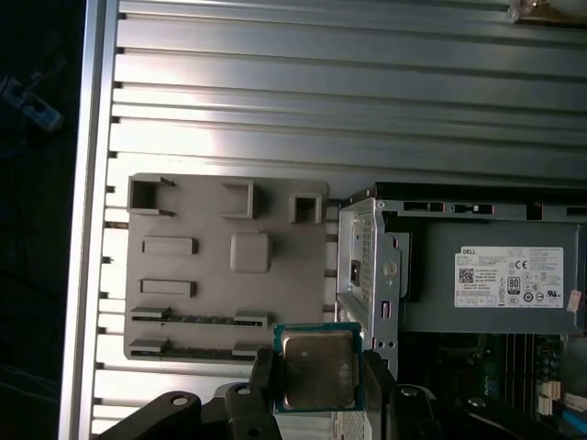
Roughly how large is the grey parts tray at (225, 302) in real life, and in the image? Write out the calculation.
True size ≈ 21.8 cm
Opposite edges: (127, 266), (324, 272)
Size in the image = √((324 − 127)² + (272 − 266)²) = 197 px
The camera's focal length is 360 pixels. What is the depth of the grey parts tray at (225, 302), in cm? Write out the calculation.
Distance = focal length × true size ÷ size in the image = 360 × 21.8 ÷ 197 = 39.8 cm
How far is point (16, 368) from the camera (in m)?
1.22
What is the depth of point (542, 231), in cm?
25.2
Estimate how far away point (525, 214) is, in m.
0.24
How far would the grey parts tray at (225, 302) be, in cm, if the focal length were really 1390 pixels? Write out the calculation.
Distance = focal length × true size ÷ size in the image = 1390 × 21.8 ÷ 197 = 153.8 cm
